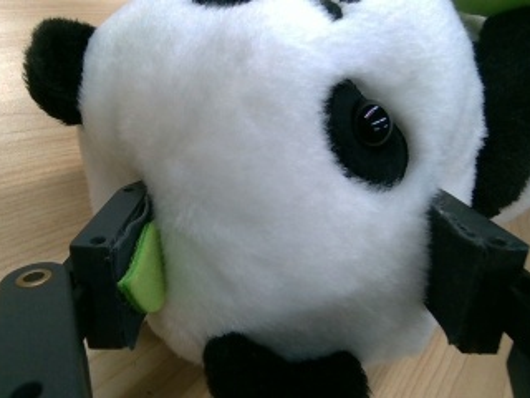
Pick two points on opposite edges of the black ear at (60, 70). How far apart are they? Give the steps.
True span ≈ 1.7 cm
Opposite edges: (23, 65), (82, 74)
Span in the image = √((82 - 23)² + (74 - 65)²) = 60 px
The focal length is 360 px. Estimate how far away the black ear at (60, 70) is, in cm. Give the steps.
Distance from the camera = focal length · true span / span in the image = 360 · 1.7 / 60 = 10.2 cm
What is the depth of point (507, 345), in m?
0.17
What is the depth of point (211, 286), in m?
0.08
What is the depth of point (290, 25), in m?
0.09
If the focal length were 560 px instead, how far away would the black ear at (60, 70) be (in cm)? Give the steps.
Distance from the camera = focal length · true span / span in the image = 560 · 1.7 / 60 = 15.9 cm
